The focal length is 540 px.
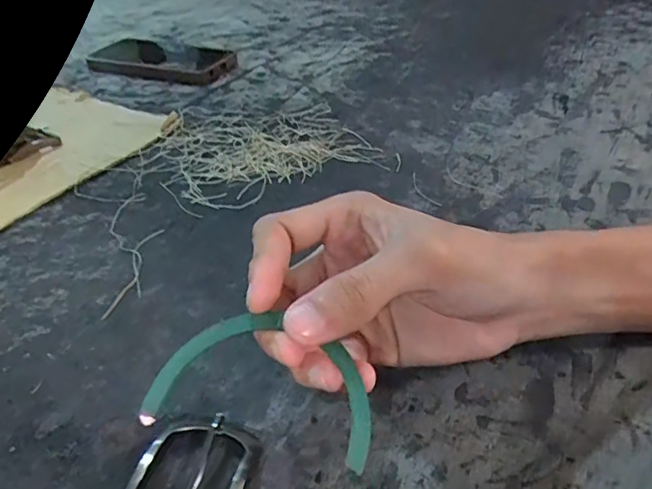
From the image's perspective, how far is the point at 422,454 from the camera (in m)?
0.229

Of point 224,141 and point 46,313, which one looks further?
point 224,141

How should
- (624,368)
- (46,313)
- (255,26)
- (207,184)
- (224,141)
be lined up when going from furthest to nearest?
(255,26) → (224,141) → (207,184) → (46,313) → (624,368)

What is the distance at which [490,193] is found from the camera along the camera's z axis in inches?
15.23

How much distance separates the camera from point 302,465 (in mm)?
226

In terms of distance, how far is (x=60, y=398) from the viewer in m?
0.255

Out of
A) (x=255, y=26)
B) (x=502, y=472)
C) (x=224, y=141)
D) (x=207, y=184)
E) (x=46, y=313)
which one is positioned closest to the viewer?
(x=502, y=472)

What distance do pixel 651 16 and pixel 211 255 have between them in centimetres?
69.6

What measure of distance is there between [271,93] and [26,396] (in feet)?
1.216

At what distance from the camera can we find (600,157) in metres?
0.421

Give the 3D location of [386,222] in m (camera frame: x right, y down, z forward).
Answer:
(0.025, -0.009, 0.222)

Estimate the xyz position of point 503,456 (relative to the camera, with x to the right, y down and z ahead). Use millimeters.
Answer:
(75, 90, 227)

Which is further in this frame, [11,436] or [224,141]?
[224,141]

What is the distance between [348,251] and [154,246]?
16.4cm

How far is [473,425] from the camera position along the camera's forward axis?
0.239 metres

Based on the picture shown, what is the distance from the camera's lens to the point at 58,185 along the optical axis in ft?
1.333

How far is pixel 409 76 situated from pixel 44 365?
1.440 ft

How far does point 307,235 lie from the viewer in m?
0.226

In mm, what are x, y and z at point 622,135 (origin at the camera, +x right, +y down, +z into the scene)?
(250, -92, 451)

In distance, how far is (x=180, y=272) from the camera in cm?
32.6

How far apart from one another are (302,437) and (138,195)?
0.237 metres

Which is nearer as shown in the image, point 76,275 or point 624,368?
point 624,368

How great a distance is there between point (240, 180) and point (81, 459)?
0.231 metres
